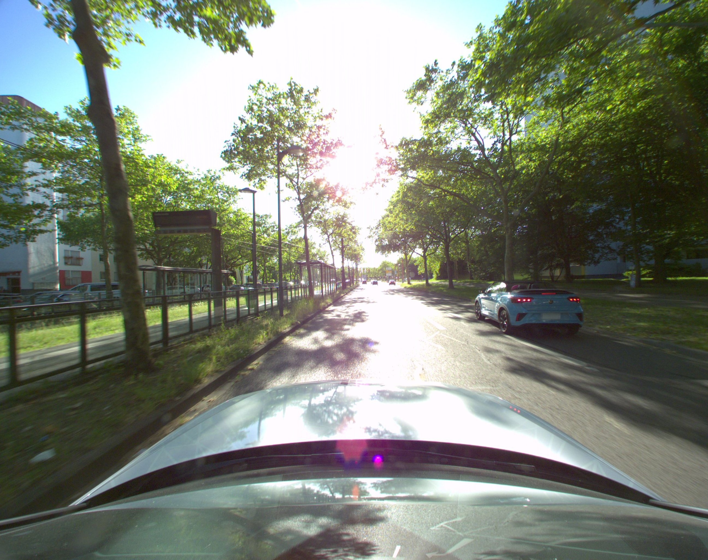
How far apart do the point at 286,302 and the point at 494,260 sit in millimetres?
29244

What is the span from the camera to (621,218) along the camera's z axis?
69.7ft

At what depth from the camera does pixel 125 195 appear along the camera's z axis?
3.62m

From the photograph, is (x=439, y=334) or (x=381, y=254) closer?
(x=439, y=334)

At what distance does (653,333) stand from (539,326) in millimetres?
2584

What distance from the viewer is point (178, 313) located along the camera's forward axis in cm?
1290

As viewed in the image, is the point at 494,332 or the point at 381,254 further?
the point at 381,254

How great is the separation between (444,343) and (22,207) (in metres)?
21.2

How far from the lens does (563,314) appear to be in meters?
6.33

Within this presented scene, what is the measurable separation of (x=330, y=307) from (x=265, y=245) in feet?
109

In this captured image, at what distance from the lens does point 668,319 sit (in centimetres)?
768

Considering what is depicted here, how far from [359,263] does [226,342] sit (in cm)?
7178

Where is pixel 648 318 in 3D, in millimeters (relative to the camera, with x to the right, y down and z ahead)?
(8833, 1201, 8092)

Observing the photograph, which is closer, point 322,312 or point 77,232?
point 322,312

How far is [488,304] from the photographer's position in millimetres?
8824

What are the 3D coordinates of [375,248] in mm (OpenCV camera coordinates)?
(3735, -6742, 61066)

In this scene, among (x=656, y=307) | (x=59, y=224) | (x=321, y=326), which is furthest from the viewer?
(x=59, y=224)

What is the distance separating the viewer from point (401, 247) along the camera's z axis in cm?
5315

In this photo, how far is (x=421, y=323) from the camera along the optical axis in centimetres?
916

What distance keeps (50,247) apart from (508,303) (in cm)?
4566

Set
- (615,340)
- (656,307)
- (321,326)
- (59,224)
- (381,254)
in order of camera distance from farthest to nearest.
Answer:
(381,254) → (59,224) → (656,307) → (321,326) → (615,340)

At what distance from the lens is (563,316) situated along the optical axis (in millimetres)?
6308

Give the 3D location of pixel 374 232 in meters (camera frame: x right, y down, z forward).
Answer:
(3.50, -9.89, 58.34)
